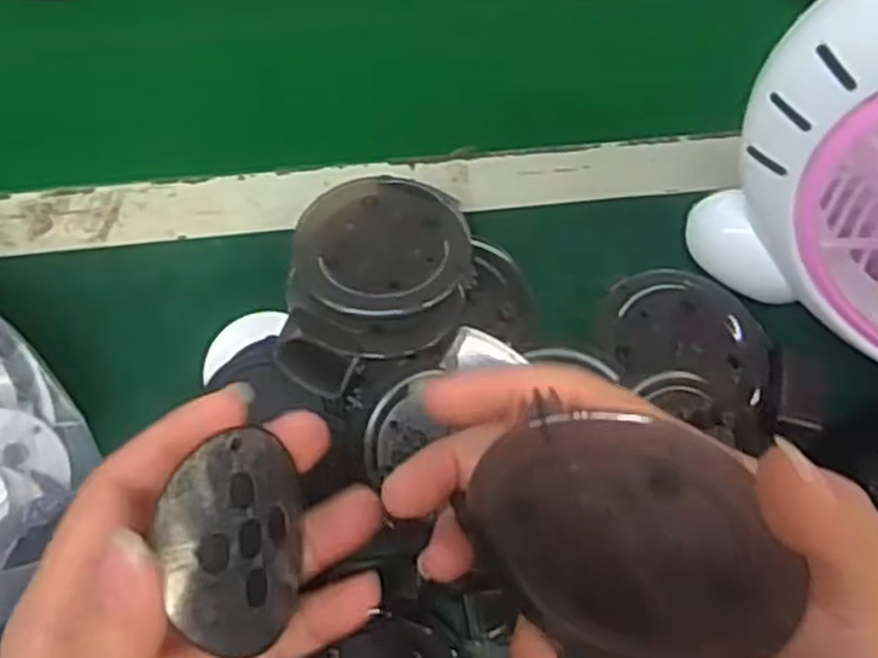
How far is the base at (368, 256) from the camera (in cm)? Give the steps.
Edges: (289, 267), (472, 267)
Real span ≈ 9.7 cm
Apparent span = 472 - 289 = 183 px
Focal length ≈ 850 px
Depth = focal length * real span / apparent span = 850 * 9.7 / 183 = 45.1 cm
